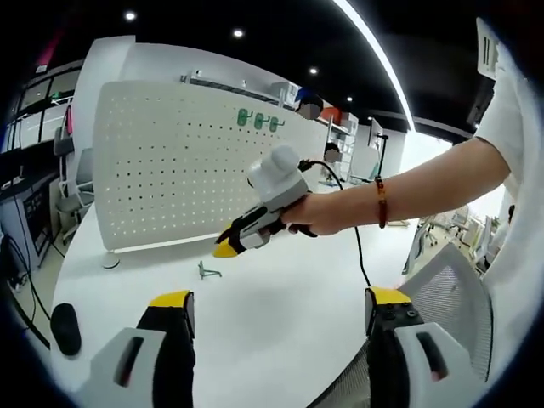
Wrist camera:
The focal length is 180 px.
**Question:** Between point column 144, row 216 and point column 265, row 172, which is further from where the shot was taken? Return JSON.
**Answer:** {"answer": "point column 144, row 216"}

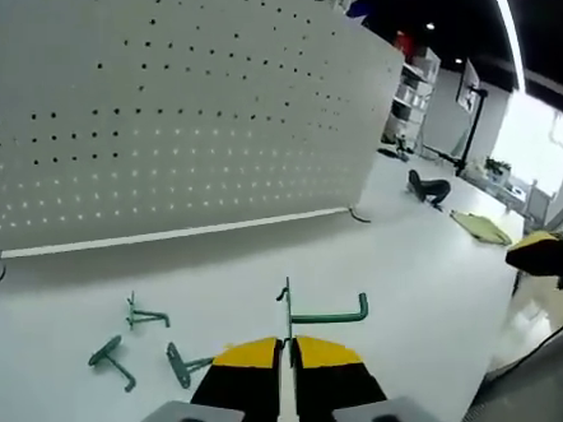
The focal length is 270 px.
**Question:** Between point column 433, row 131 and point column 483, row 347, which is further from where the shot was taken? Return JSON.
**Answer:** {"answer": "point column 433, row 131"}

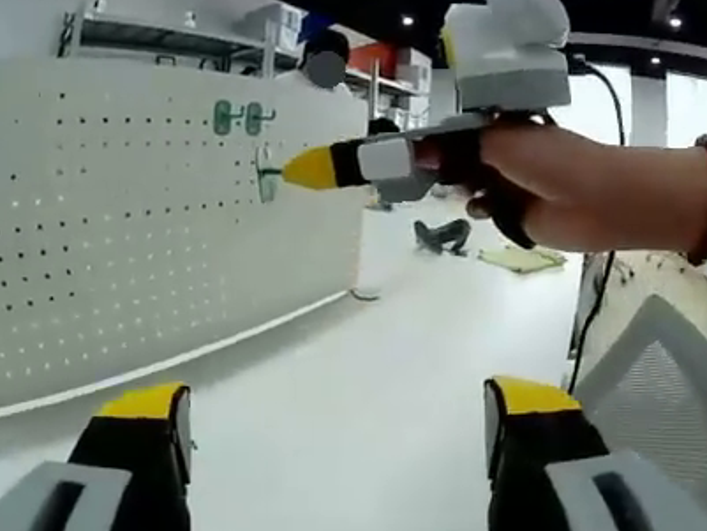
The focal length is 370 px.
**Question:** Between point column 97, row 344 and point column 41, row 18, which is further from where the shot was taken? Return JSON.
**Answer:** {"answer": "point column 41, row 18"}

